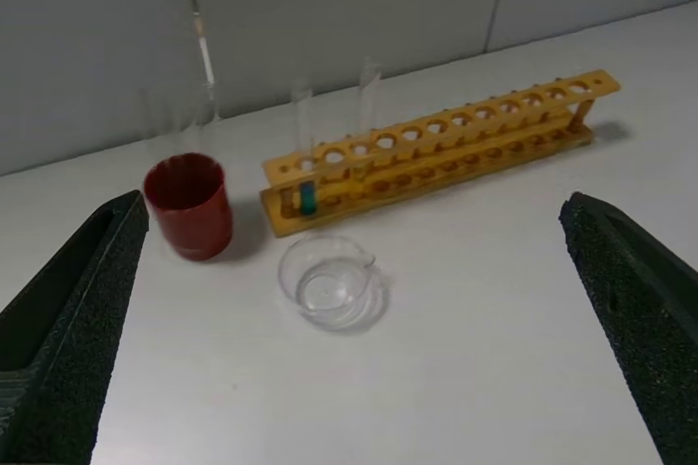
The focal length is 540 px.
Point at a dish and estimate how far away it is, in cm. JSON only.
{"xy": [331, 281], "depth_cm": 54.4}
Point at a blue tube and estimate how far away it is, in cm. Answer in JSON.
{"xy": [307, 196], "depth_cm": 57.5}
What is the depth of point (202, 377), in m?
0.490
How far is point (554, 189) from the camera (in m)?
0.602
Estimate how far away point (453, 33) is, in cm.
76.1
